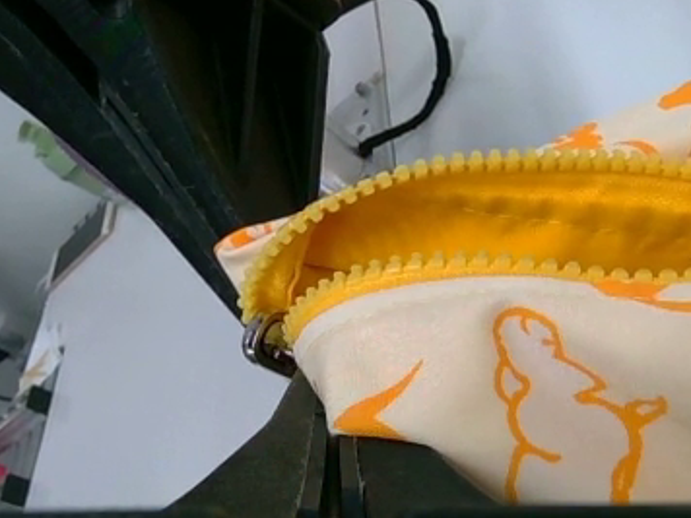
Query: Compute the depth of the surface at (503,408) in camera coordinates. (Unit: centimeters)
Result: Around 10.4 cm.
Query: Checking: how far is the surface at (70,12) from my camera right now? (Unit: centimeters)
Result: Around 15.2 cm.
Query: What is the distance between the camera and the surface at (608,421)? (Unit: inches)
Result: 4.1 in.
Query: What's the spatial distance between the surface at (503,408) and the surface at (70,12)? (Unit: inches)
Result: Straight line: 4.5 in.
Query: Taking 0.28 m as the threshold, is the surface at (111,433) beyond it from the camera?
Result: yes
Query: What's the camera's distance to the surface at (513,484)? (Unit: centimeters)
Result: 10.0 cm, roughly.
